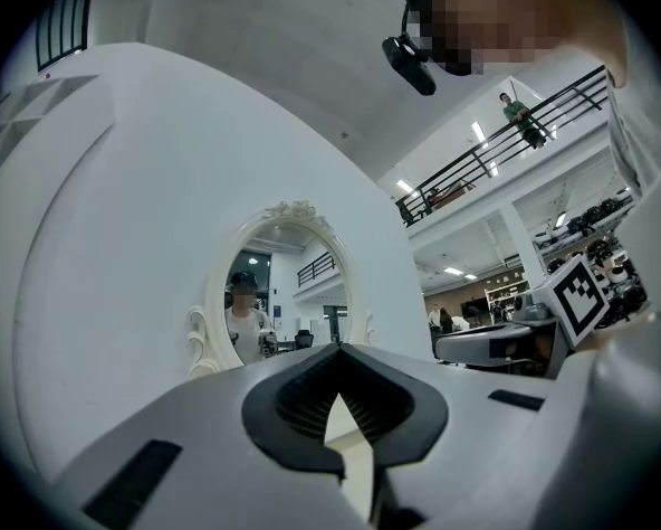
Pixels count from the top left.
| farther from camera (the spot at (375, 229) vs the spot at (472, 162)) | The spot at (472, 162) |
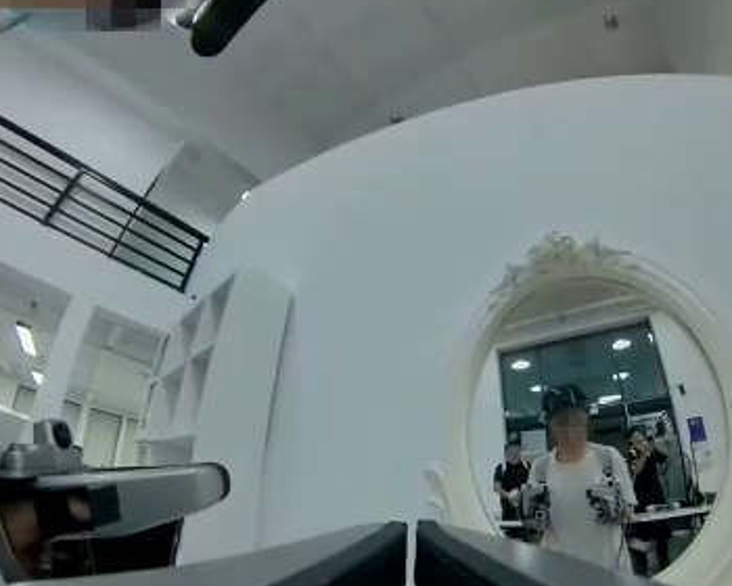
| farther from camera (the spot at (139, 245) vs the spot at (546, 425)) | The spot at (139, 245) |
